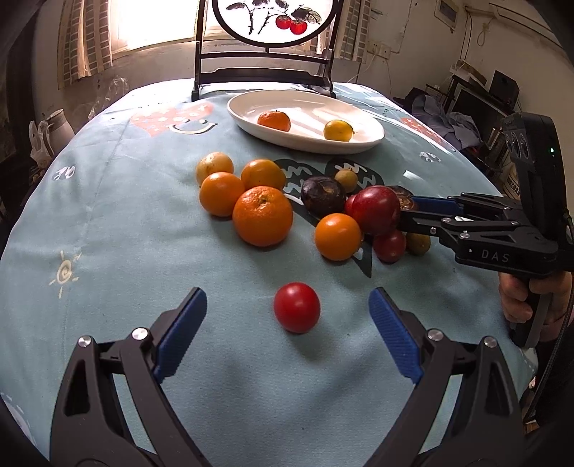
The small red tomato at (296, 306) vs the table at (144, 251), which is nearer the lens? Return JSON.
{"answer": "small red tomato"}
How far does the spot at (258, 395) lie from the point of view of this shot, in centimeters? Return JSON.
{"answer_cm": 9.7}
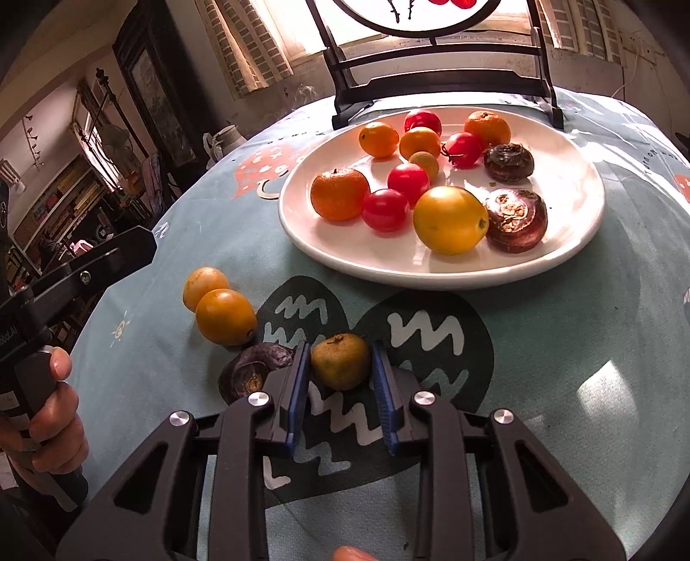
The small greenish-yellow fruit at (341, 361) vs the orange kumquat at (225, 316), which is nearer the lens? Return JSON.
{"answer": "small greenish-yellow fruit"}
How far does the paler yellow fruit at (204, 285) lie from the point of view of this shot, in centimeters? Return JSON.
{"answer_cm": 17.5}
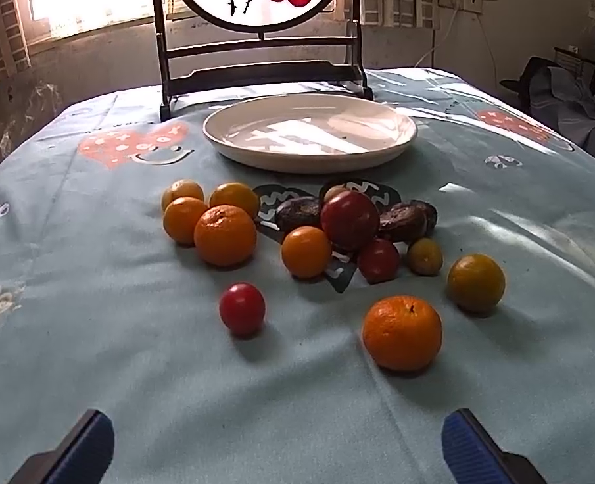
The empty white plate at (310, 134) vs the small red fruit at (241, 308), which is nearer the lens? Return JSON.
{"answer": "small red fruit"}
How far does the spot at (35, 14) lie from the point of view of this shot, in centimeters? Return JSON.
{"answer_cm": 100.1}
